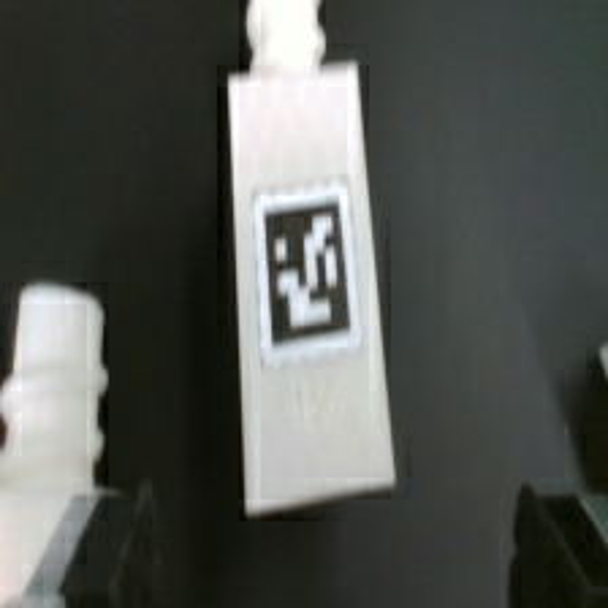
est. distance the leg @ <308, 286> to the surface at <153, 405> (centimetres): 5.8
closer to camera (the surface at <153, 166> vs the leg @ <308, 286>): leg @ <308, 286>
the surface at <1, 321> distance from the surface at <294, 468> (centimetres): 10.1
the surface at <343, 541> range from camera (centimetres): 13.0
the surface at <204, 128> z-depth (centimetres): 15.2
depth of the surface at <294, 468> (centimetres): 10.0
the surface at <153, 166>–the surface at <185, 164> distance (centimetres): 1.1
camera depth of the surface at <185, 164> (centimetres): 14.9
